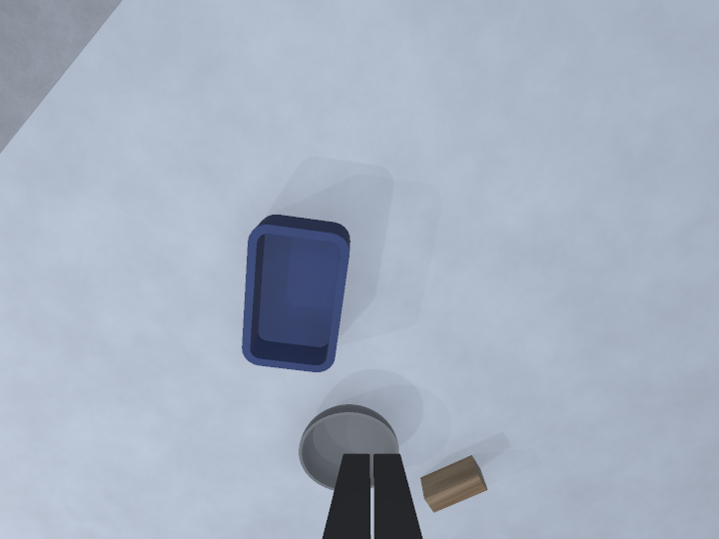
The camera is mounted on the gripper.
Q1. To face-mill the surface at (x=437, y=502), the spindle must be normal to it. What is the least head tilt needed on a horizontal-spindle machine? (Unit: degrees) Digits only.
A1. 90

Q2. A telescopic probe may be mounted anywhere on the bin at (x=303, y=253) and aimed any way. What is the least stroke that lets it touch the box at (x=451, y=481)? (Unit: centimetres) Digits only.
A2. 17.4

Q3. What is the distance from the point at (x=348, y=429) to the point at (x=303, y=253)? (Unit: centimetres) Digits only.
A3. 18.1

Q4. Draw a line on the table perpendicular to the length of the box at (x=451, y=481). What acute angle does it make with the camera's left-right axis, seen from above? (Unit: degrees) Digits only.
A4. 61

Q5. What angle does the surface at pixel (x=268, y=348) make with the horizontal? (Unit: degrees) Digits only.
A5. 90

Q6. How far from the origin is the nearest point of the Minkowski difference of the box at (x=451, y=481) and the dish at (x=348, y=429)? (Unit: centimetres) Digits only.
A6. 4.3

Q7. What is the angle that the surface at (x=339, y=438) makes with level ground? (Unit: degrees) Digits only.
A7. 0

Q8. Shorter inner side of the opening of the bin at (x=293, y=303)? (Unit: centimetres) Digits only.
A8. 6.2

